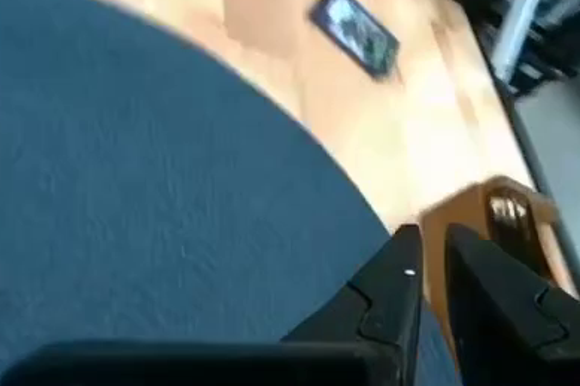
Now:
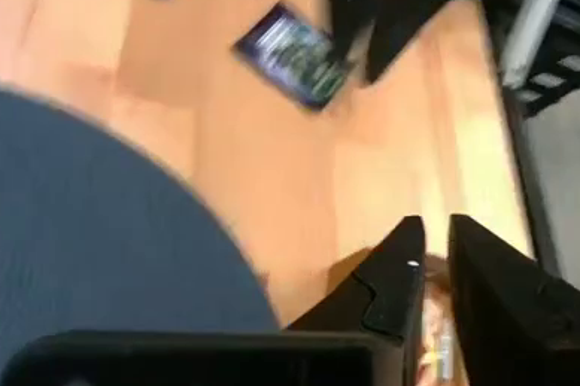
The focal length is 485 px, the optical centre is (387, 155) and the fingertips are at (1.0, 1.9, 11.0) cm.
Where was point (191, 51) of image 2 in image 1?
[277, 11]
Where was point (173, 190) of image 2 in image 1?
[293, 131]
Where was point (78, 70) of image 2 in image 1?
[195, 13]
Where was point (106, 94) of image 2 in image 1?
[222, 38]
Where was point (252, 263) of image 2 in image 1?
[365, 197]
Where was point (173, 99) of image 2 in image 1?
[273, 50]
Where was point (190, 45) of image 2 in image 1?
[275, 6]
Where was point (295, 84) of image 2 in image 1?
[360, 52]
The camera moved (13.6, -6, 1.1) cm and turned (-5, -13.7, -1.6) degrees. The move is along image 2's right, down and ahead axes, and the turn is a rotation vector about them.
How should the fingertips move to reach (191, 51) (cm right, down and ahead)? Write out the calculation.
Same point in image 1: (277, 11)
Lens distortion: small
Without the rotation = (277, 11) rotated by (5, 13.7, 1.6) degrees = (398, -34)
Shift in x = 398 - 191 = 207 px
Pixels from centre = 398 - 387 = 11 px
Depth = (focal length * move right - pixels from centre * move ahead) / shift = (485 * 13.6 - 11 * 1.1) / 207 = (6596 - 12.1) / 207 = 6583.9 / 207 = 31.8 cm
Right of the camera ~ -13.0 cm
Down from the camera ~ -6.9 cm
Offset = (right, down, depth) - fingertips = (-13.0, -6.9, 31.8) - (1.0, 1.9, 11.0) = (-14.0, -8.8, 20.8) cm
Would the fingertips close on that exact spot? no
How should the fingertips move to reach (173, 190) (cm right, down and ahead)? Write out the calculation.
Same point in image 1: (293, 131)
Lens distortion: small
Without the rotation = (293, 131) rotated by (5, 13.7, 1.6) degrees = (411, 88)
Shift in x = 411 - 173 = 238 px
Pixels from centre = 411 - 387 = 24 px
Depth = (focal length * move right - pixels from centre * move ahead) / shift = (485 * 13.6 - 24 * 1.1) / 238 = (6596 - 26.4) / 238 = 6569.6 / 238 = 27.6 cm
Right of the camera = (x - centre x) * depth / focal length = (173 - 387) * 27.6 / 485 = -12.2 cm
Down from the camera = (y - centre y) * depth / focal length = (190 - 155) * 27.6 / 485 = 2.0 cm
Offset = (right, down, depth) - fingertips = (-12.2, 2.0, 27.6) - (1.0, 1.9, 11.0) = (-13.2, 0.1, 16.6) cm
Would the fingertips close on that exact spot? no
